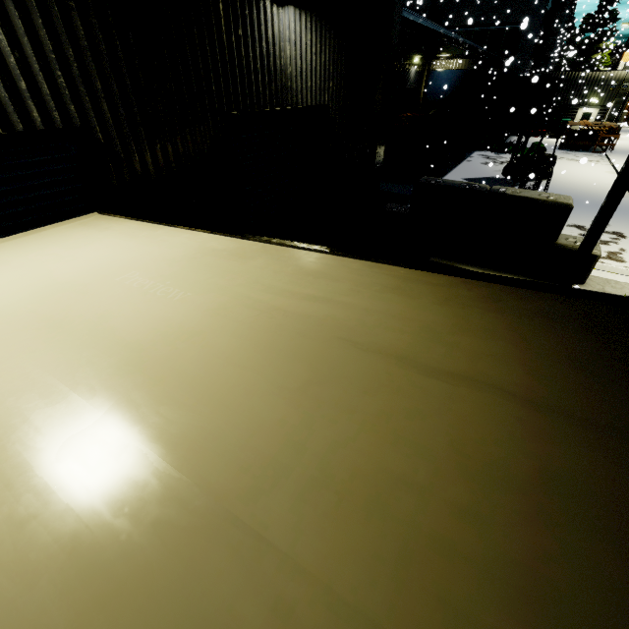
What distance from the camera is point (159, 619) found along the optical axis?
0.62m

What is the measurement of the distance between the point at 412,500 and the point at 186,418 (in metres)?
0.72

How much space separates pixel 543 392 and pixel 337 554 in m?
0.81

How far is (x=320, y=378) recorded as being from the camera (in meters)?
1.14

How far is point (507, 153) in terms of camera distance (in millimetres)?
23469

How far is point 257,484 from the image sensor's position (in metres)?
0.84

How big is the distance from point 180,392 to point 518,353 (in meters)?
1.25

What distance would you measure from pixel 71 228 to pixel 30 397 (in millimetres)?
2589

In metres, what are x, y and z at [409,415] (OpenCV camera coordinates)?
(0.30, 0.31, 0.98)

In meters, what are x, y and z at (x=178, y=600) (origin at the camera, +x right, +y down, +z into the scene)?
(-0.28, 0.59, 0.65)

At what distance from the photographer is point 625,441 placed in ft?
2.82

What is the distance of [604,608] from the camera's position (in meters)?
0.59

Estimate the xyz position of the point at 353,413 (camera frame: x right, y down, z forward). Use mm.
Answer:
(124, 315, 1004)

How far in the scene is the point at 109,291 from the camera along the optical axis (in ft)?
6.11

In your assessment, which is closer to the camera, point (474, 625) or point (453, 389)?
point (474, 625)

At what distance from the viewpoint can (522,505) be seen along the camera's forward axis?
746mm

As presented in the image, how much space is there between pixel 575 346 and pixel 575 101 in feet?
46.8

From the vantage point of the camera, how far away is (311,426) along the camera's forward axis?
98 centimetres

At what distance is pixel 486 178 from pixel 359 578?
20864mm

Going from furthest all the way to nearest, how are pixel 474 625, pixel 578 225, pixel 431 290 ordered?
pixel 578 225
pixel 431 290
pixel 474 625

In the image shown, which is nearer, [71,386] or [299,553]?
[299,553]

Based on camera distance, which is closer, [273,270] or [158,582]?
[158,582]

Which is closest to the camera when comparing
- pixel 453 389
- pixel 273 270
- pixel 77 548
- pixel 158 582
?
pixel 158 582
